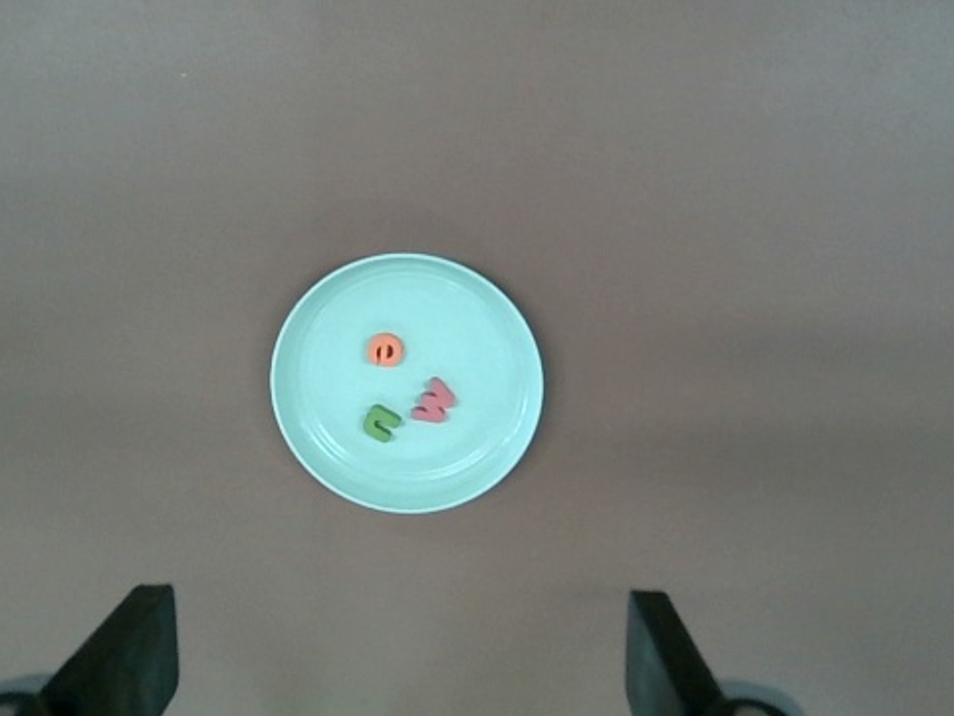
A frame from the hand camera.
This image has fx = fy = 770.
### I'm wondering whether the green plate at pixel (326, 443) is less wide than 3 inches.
no

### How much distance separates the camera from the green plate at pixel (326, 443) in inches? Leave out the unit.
23.1

